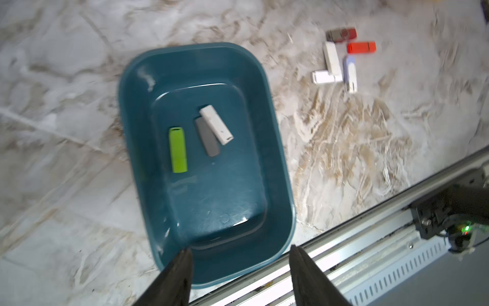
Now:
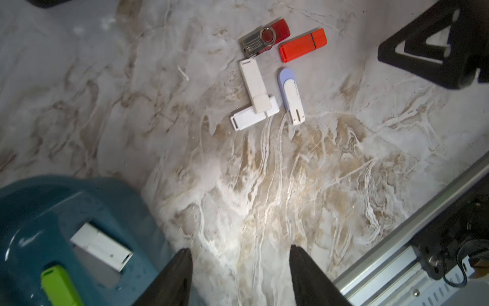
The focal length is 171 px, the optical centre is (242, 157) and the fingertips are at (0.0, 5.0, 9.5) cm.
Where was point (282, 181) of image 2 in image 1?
[334, 127]
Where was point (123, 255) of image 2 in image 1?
[228, 135]
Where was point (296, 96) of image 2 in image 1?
[354, 74]
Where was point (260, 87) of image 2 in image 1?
[336, 60]
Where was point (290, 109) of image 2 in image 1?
[349, 81]
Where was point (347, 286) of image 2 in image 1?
[362, 224]
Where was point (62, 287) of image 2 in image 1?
[182, 143]
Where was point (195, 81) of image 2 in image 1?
[295, 45]
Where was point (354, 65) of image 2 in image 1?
[388, 71]
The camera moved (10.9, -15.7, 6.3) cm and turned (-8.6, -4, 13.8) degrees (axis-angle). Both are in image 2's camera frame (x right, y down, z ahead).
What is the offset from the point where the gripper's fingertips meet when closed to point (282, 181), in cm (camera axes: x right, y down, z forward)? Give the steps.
In image 1: (334, 127)
Lens distortion: small
Corrected for the turn = (334, 127) rotated by (8.6, 4, -13.8) degrees = (341, 73)
Disparity in y = 73 - 181 = -108 px
Pixels from centre = 73 - 157 = -84 px
Depth = (focal length * move down - pixels from centre * move ahead) / disparity = (171 * (-15.7) - (-84) * 6.3) / (-108) = (-2684.7 - (-529.2)) / (-108) = -2155.5 / (-108) = 20.0 cm
Right of the camera: about 4.7 cm
Down from the camera: about 2.5 cm
From the fingertips = (right, down, depth) - fingertips = (4.7, 2.5, 20.0) - (0.0, 5.0, 9.5) = (4.7, -2.5, 10.5) cm
Would closing now pinch that exact spot? no
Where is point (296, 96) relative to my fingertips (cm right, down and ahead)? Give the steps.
In image 1: (354, 74)
Lens distortion: small
Corrected for the turn = (354, 74) rotated by (8.6, 4, -13.8) degrees = (355, 3)
Disparity in y = 3 - 96 = -93 px
Pixels from centre = 3 - 157 = -154 px
Depth = (focal length * move down - pixels from centre * move ahead) / disparity = (171 * (-15.7) - (-154) * 6.3) / (-93) = (-2684.7 - (-970.2)) / (-93) = -1714.5 / (-93) = 18.4 cm
Right of the camera: about 5.9 cm
Down from the camera: about -6.2 cm
From the fingertips = (right, down, depth) - fingertips = (5.9, -6.2, 18.4) - (0.0, 5.0, 9.5) = (5.9, -11.2, 8.9) cm
Would closing now pinch that exact spot? no
